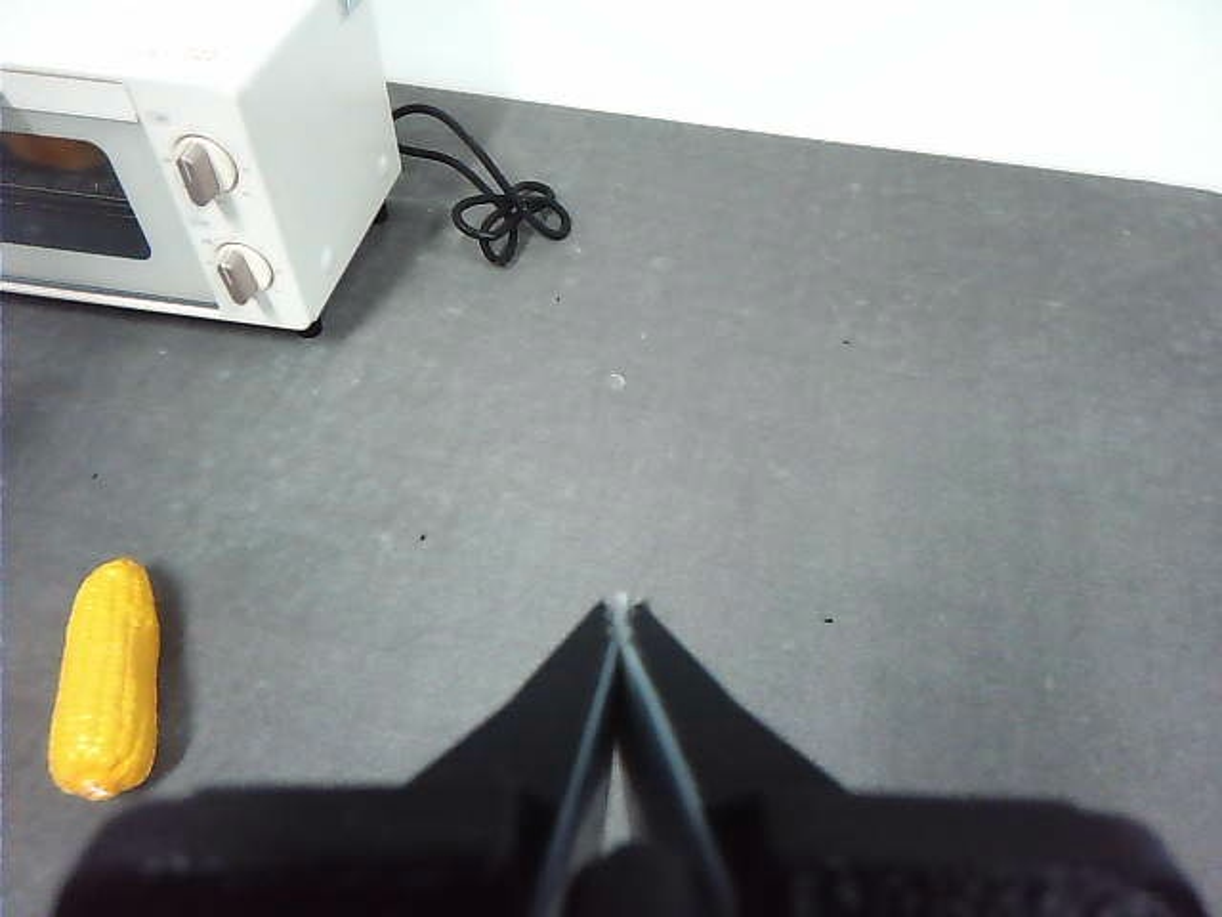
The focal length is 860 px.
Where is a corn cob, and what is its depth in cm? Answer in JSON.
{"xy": [104, 721], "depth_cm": 40.6}
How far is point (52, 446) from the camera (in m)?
0.555
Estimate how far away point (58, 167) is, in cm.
50.3
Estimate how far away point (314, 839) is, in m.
0.053
